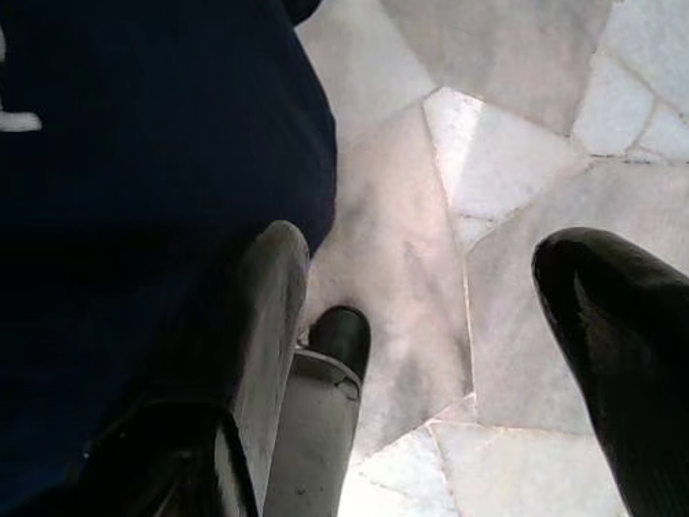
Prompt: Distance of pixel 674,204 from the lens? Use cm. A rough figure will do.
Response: 63

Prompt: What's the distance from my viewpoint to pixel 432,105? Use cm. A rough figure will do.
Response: 64

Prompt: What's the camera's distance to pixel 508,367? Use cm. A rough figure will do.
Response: 64

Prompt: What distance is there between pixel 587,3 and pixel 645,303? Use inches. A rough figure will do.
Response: 27

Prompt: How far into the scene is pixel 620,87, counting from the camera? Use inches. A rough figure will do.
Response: 25

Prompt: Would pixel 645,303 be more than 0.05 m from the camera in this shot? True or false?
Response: true

